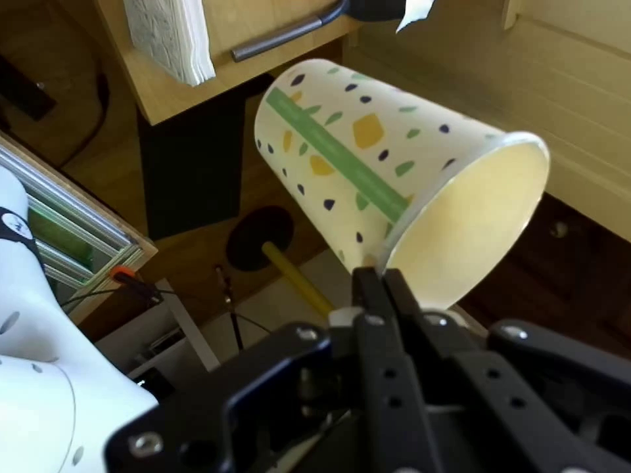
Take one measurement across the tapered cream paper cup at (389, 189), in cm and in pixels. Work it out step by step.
Physical span ≈ 12.5 cm
Edges: (256, 142), (518, 235)
Span in the image = √((518 - 256)² + (235 - 142)²) = 278 px
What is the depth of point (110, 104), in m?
1.464
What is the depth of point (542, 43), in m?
1.179
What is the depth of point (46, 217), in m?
0.656
